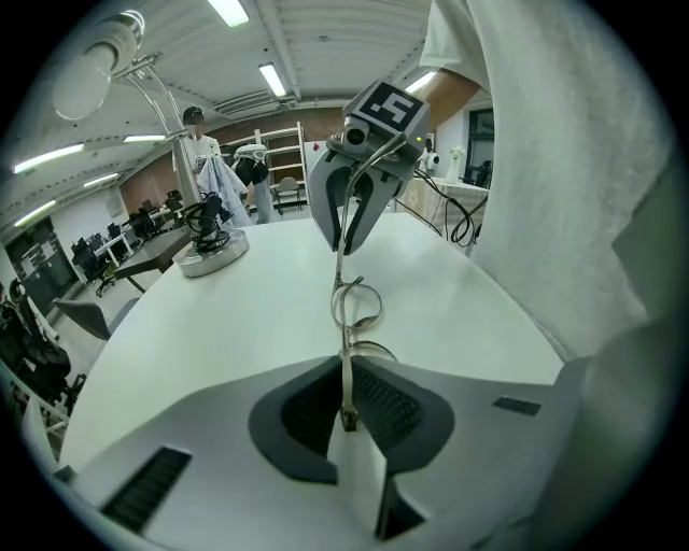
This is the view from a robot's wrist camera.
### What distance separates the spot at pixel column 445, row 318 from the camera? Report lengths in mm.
It's roughly 151 millimetres from the lens.

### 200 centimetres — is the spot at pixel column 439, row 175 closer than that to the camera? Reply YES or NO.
NO

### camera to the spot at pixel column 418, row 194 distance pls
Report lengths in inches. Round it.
Somewhere near 50 inches.

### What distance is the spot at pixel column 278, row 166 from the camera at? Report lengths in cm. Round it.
The camera is 356 centimetres from the spot at pixel column 278, row 166.

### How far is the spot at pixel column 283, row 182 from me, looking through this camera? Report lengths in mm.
3064 millimetres from the camera.

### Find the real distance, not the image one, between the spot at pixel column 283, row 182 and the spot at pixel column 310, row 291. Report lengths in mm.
It comes to 3657 millimetres.

